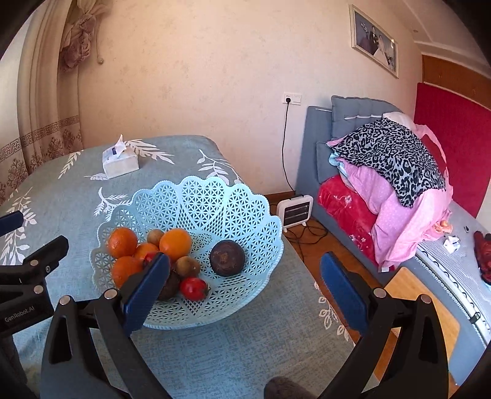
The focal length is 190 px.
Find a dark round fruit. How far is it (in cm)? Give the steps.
Location: (226, 257)
Endpoints: (209, 262), (245, 253)
Span in pixels = sqrt((245 - 209)^2 + (262 - 253)^2) = 37 px
Actual span: about 4.0 cm
Distance = focal length * actual span / span in pixels = 190 * 4.0 / 37 = 20.5 cm
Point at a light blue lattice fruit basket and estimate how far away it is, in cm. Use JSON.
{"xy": [214, 196], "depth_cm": 27.0}
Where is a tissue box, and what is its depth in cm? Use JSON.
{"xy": [119, 161], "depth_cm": 38.0}
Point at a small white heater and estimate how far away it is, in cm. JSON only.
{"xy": [295, 210], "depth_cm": 134.9}
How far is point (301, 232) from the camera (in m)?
1.376
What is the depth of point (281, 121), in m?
1.348
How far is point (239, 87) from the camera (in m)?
1.117
